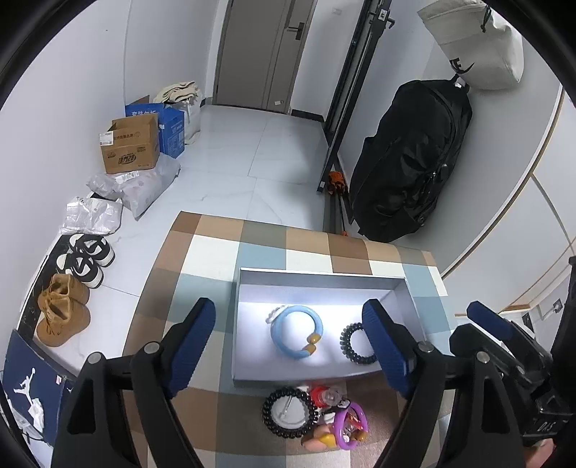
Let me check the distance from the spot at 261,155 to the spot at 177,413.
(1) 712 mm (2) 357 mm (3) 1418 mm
(3) 1418 mm

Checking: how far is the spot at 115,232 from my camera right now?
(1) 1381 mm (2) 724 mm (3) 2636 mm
(2) 724 mm

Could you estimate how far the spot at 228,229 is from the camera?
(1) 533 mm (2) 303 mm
(2) 303 mm

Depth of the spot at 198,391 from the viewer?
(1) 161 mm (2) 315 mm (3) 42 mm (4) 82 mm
(1) 161 mm

